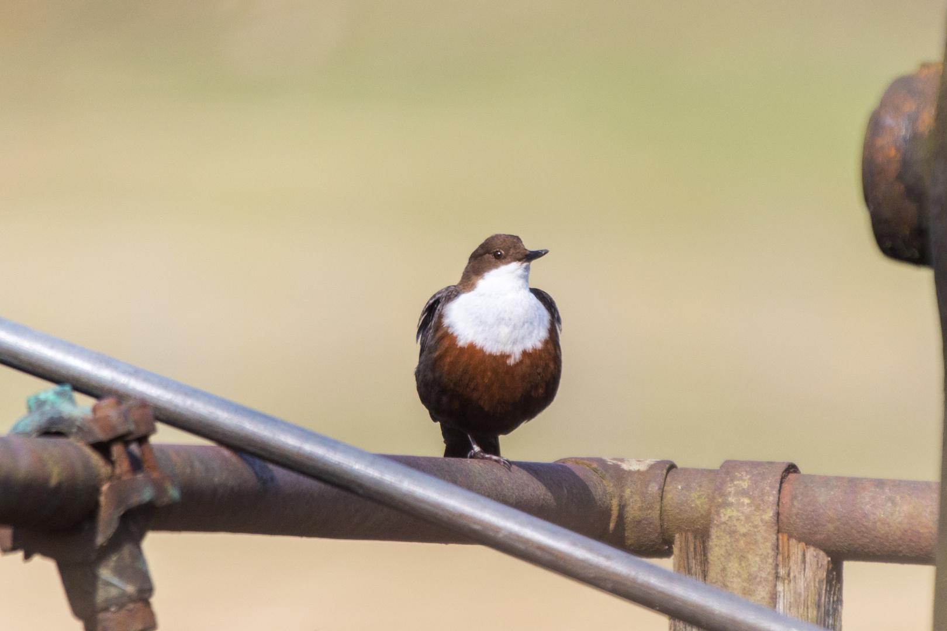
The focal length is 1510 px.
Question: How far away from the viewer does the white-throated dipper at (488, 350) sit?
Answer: 88.9 centimeters.

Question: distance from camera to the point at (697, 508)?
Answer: 62.6 centimeters.

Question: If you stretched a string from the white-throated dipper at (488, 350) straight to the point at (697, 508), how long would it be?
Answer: 28.3 centimeters.

